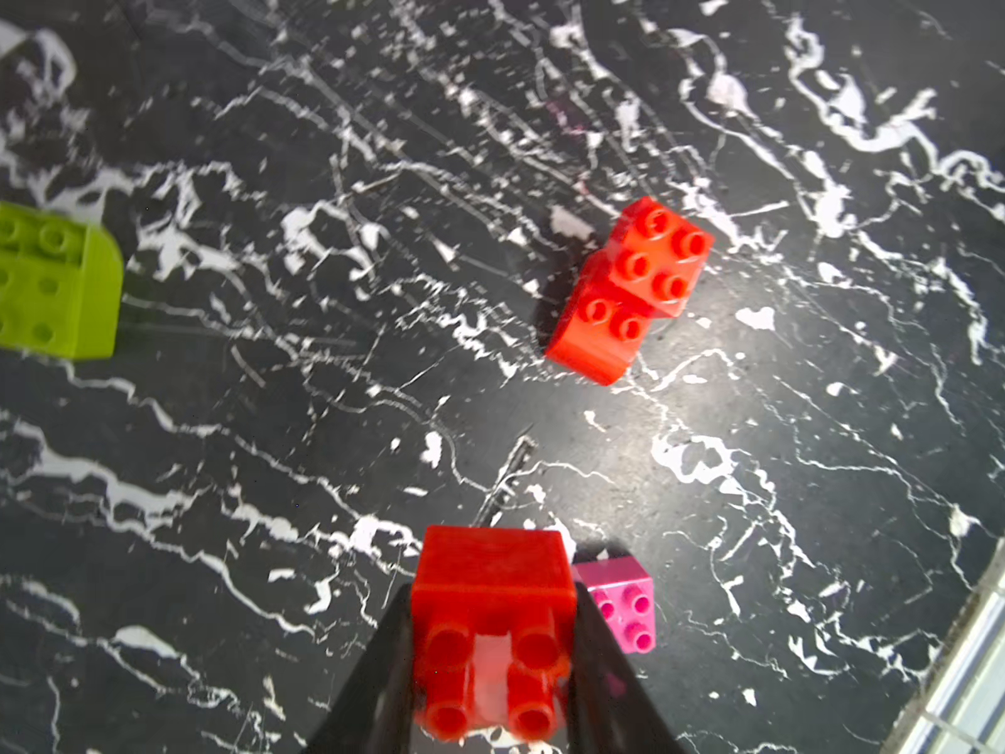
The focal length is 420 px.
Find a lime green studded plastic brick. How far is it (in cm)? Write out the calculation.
Position in the image: (53, 273)
Edges: (42, 353), (61, 217)
Size in the image = √((61 - 42)² + (353 - 217)²) = 137 px
Actual size ≈ 4.7 cm
Distance = focal length × actual size / size in the image = 420 × 4.7 / 137 = 14.4 cm
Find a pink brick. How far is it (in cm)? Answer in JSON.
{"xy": [618, 582], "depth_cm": 18.6}
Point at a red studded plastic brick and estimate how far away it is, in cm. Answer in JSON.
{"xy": [492, 592], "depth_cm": 7.7}
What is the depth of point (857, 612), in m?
0.22
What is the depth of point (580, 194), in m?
0.19
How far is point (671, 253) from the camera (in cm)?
15.6
